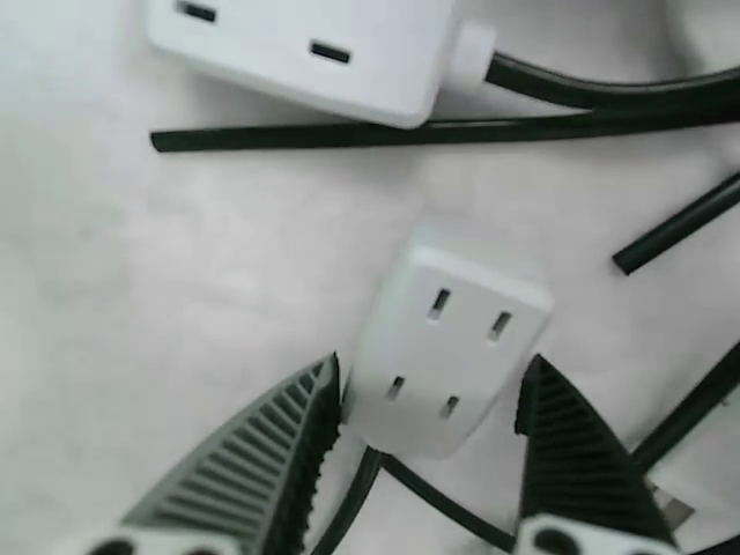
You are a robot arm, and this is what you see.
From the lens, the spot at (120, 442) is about 13.1 centimetres away.
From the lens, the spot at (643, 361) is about 11.8 centimetres away.
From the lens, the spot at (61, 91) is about 9.3 centimetres away.
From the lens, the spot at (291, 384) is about 11.1 centimetres away.
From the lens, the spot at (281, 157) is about 9.8 centimetres away.
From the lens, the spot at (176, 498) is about 8.5 centimetres away.
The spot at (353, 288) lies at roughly 11.0 centimetres from the camera.
